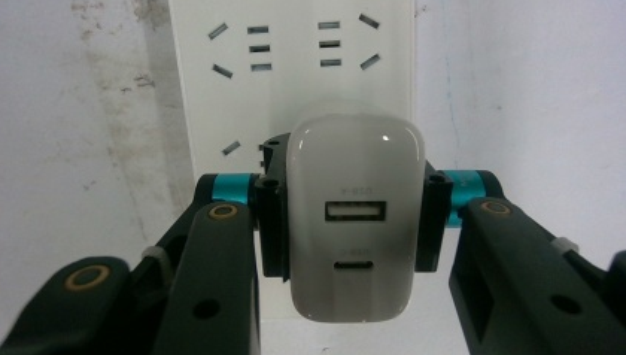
Operator: Let me know the depth of the white USB charger at (351, 222). Roughly is fine.
Robot: 8 cm
Operator: So how far away from us is the surface at (474, 32) in this picture? Roughly is fine.
Robot: 14 cm
Operator: The surface at (488, 94) is how far from the camera? Roughly is fine.
Robot: 15 cm
Operator: How far back from the surface at (315, 266) is the surface at (587, 190) along the optical axis? Roughly is fine.
Robot: 7 cm
Operator: Along the viewing direction, how far away is the surface at (479, 182)? Roughly is fine.
Robot: 9 cm
Operator: Camera-to-surface at (386, 93) range? Roughly is fine.
Robot: 12 cm
Operator: Please report the distance between the lens and the surface at (348, 52). Roughly is fine.
Robot: 12 cm
